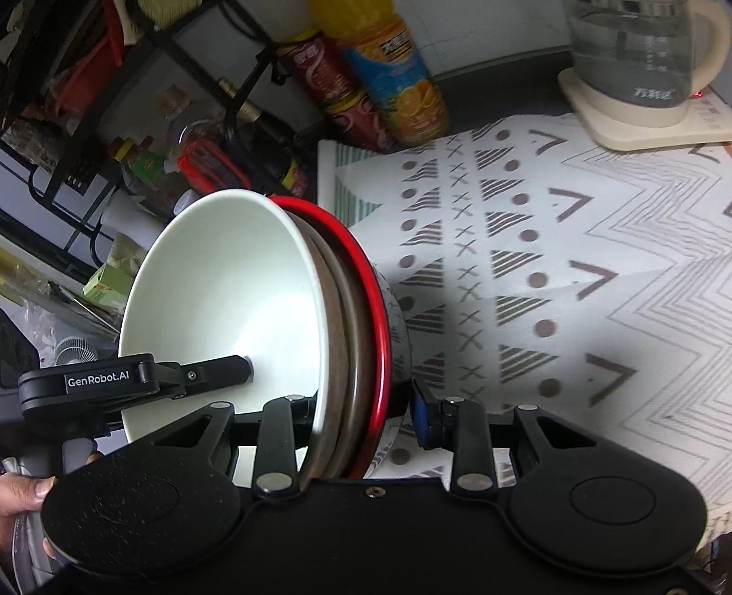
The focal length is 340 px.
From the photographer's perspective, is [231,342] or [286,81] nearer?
[231,342]

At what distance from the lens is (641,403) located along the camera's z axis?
0.183 m

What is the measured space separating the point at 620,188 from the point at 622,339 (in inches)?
5.93

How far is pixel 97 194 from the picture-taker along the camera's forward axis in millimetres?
578

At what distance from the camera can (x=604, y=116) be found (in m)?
0.260

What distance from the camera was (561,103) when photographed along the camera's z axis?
315 millimetres

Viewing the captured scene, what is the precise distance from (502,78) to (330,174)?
0.261 meters

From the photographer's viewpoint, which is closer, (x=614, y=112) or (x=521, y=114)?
(x=614, y=112)

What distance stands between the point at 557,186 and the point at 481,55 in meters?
0.223

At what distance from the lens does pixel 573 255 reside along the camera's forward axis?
0.827 ft

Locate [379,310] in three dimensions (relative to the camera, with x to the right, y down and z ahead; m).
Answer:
(0.002, 0.003, 0.116)

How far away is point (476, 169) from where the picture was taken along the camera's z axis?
1.120 ft

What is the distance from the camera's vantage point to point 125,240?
1.634 ft

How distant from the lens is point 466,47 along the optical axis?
339 millimetres

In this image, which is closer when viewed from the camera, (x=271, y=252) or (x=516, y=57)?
(x=271, y=252)

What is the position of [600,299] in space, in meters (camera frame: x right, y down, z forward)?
(0.179, -0.002, 0.227)

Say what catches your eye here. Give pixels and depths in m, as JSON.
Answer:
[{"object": "patterned mat", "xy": [571, 256], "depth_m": 0.253}]

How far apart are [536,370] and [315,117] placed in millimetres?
410
